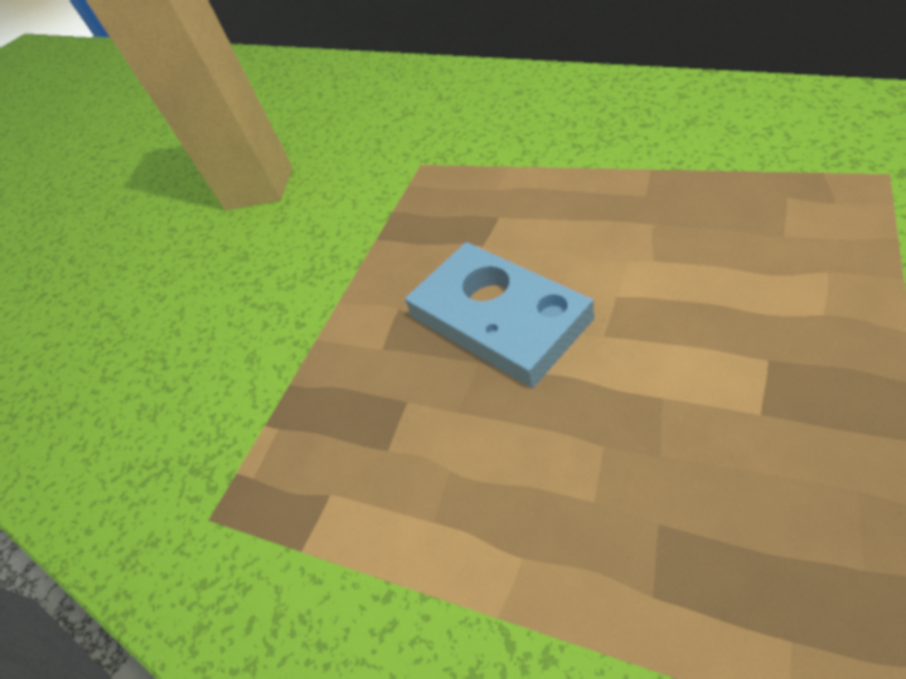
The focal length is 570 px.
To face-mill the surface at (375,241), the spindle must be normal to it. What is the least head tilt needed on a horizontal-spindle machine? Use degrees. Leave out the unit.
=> 88
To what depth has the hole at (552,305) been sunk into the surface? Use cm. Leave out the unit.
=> 1.0
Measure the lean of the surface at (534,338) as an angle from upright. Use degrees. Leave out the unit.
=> 90
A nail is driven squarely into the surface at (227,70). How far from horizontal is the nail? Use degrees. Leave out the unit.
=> 0
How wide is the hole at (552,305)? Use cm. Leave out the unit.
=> 1.7
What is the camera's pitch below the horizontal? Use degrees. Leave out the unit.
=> 49
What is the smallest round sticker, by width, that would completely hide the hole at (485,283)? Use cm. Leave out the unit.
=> 2.8
